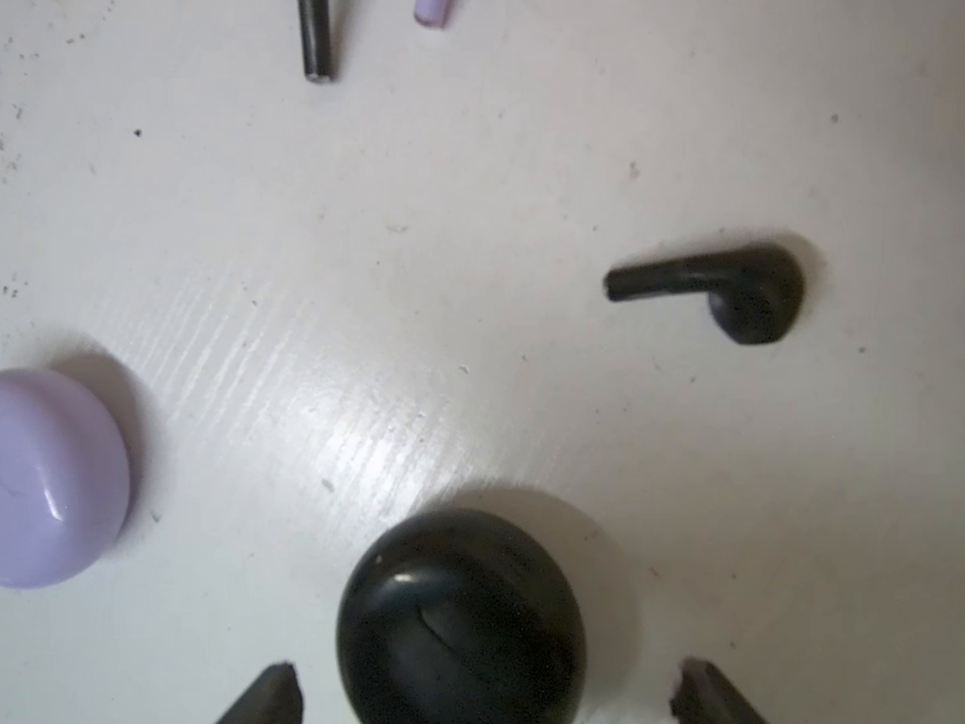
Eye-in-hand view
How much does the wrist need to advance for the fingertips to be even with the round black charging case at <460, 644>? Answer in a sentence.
Along where the gripper points, the separation between its tips and the round black charging case at <460, 644> is 0.8 cm.
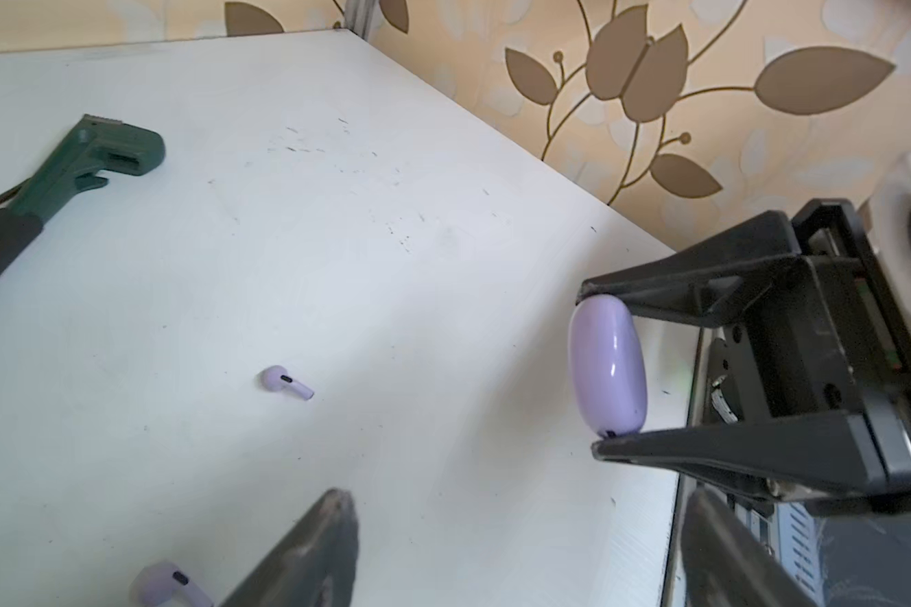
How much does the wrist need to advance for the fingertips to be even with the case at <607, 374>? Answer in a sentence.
Along where the gripper points, the separation between its tips and the case at <607, 374> is 5.7 cm.
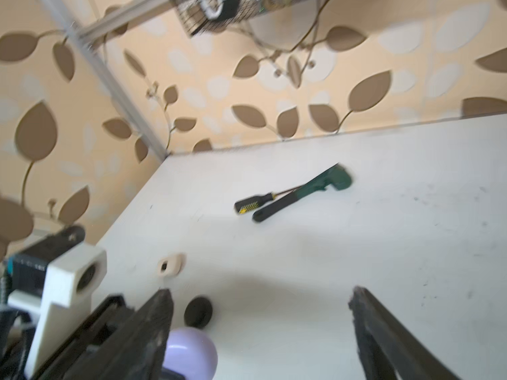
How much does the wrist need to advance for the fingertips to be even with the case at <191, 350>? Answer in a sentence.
Along where the gripper points, the separation between its tips and the case at <191, 350> is 3.8 cm.
